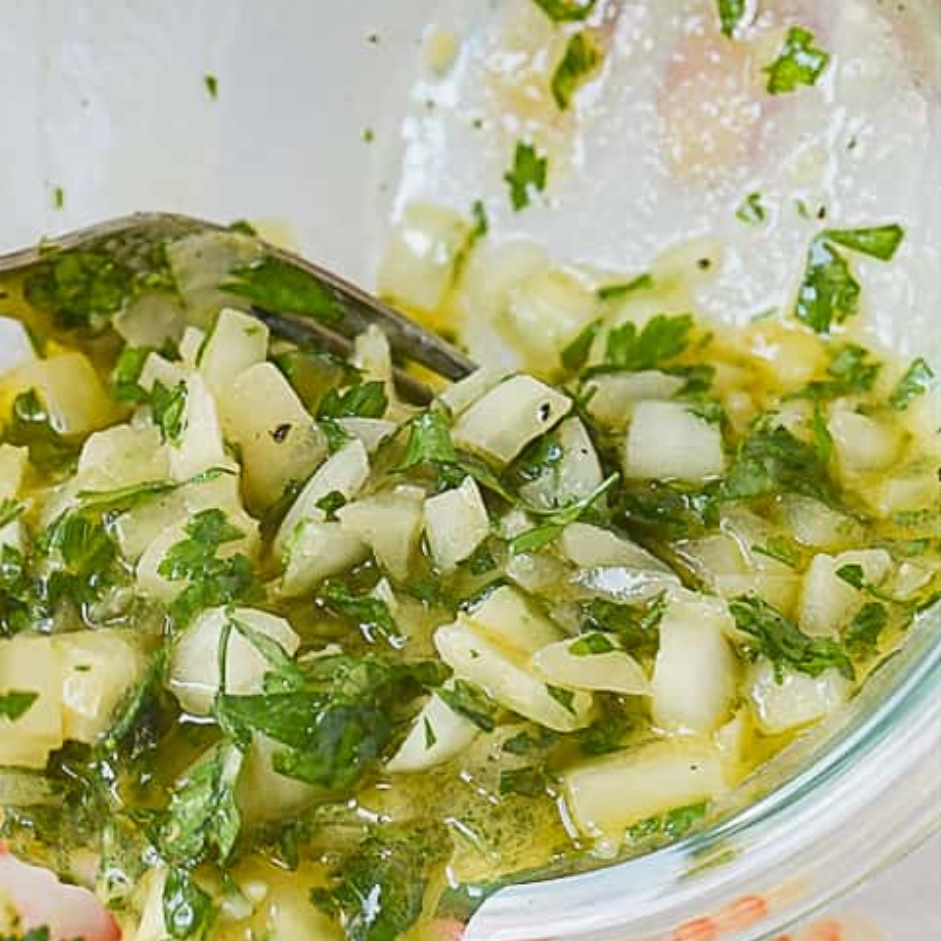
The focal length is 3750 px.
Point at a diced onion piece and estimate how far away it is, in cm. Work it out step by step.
Position in the image: (638, 785)
Endpoints: (566, 808), (720, 761)
Size in pixels = √((720 - 566)² + (808 - 761)²) = 161 px
True size ≈ 1.9 cm
Distance = focal length × true size / size in pixels = 3750 × 1.9 / 161 = 44.3 cm
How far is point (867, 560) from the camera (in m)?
0.443
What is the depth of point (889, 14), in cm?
46.3
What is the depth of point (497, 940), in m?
0.459
